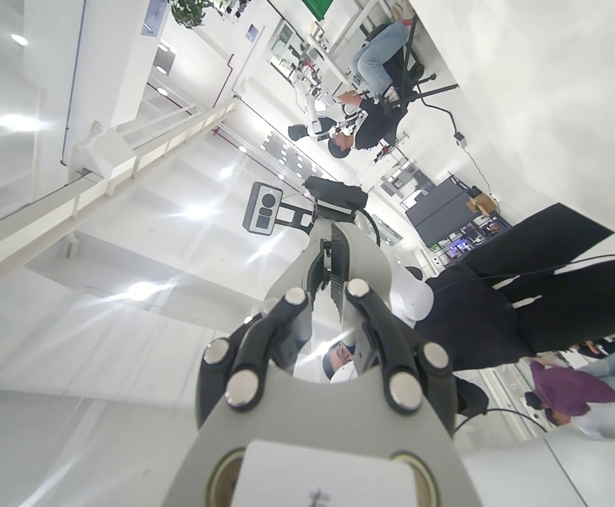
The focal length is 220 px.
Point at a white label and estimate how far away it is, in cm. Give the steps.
Position in the image: (276, 476)
Edges: (239, 473), (412, 473)
Size in the image = 412 - 239 = 173 px
Actual size: about 3.5 cm
Distance from the camera = focal length * actual size / size in the image = 220 * 3.5 / 173 = 4.5 cm
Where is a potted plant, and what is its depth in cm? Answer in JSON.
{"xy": [189, 13], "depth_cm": 367.8}
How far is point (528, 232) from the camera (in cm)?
66.6
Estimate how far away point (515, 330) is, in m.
0.635
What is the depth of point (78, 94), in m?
3.523
